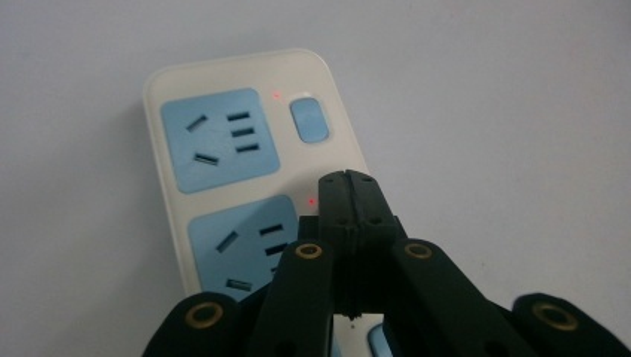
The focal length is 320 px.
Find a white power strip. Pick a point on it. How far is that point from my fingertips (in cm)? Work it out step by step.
Where the fingertips would meet: at (343, 200), depth ≈ 11.4 cm
White power strip: at (253, 136), depth ≈ 11.4 cm
Ahead = object depth − fingertip depth = 11.4 − 11.4 = 0.0 cm
Right of the fingertips ≈ -3.1 cm
Down from the fingertips ≈ -2.3 cm
Straight-line distance = √(ahead² + right² + down²) = √(0.0² + (-3.1)² + (-2.3)²) = 3.9 cm
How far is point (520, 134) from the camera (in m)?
0.177
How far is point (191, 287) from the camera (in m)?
0.096
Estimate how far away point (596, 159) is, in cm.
18.3
